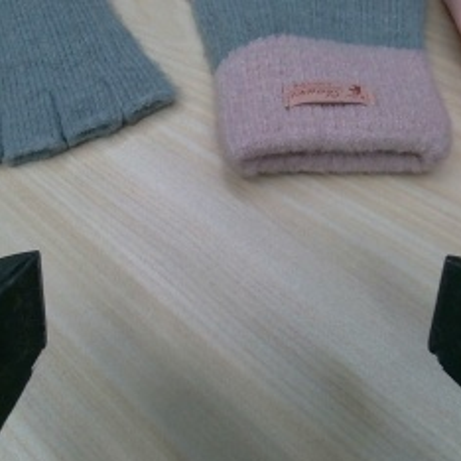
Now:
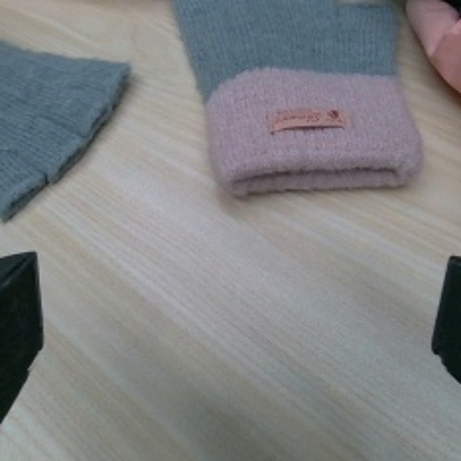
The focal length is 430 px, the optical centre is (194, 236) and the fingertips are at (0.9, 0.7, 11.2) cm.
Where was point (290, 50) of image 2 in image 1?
[308, 17]
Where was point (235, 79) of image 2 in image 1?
[247, 47]
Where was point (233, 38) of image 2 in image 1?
[246, 1]
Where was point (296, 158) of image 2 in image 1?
[313, 137]
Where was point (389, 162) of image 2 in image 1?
[414, 146]
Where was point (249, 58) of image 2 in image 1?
[263, 23]
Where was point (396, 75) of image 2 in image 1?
[424, 50]
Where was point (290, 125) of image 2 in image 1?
[307, 99]
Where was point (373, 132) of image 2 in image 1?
[398, 112]
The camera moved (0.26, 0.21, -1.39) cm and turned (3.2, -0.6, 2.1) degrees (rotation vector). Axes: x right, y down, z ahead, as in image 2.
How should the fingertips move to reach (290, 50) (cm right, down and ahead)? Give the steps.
Same point in image 1: (308, 17)
Lens distortion: small, but the shift is too small to rely on once the turn is undone
Estimated depth ≈ 19.6 cm
Right of the camera = (x - centre x) · depth / focal length = (290 - 194) · 19.6 / 430 = 4.4 cm
Down from the camera = (y - centre y) · depth / focal length = (50 - 236) · 19.6 / 430 = -8.5 cm
From the fingertips = (right, down, depth) - fingertips = (4.4, -8.5, 19.6) - (0.9, 0.7, 11.2) = (3.5, -9.2, 8.4) cm
Between the fingers? no
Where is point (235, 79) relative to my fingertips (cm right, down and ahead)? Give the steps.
Same point in image 1: (247, 47)
Lens distortion: small
Without the rotation = (247, 47) rotated by (-3.2, 0.6, -2.1) degrees = (244, 73)
Shift in x = 244 - 235 = 9 px, too small to triangulate
Estimated depth ≈ 18.4 cm
Right of the camera = (x - centre x) · depth / focal length = (235 - 194) · 18.4 / 430 = 1.8 cm
Down from the camera = (y - centre y) · depth / focal length = (79 - 236) · 18.4 / 430 = -6.7 cm
From the fingertips = (right, down, depth) - fingertips = (1.8, -6.7, 18.4) - (0.9, 0.7, 11.2) = (0.9, -7.4, 7.2) cm
Between the fingers? no
